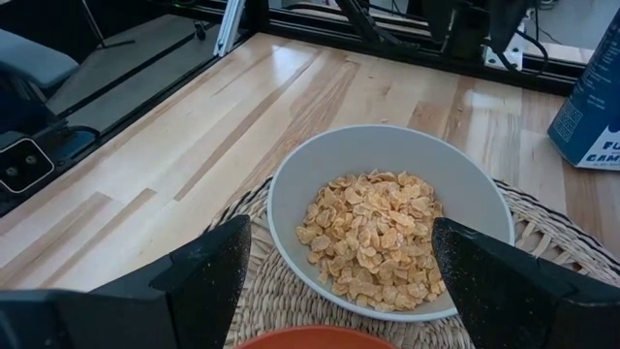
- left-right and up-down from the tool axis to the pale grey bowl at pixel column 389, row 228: right by 5 cm, down by 6 cm
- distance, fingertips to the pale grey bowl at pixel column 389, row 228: 14 cm
